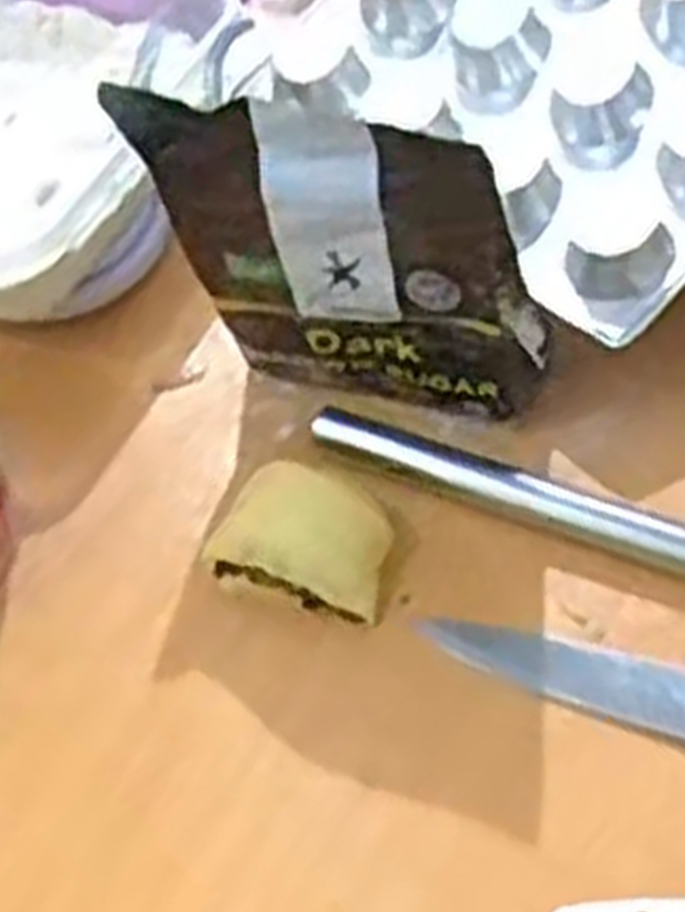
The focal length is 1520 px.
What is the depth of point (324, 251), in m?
0.679
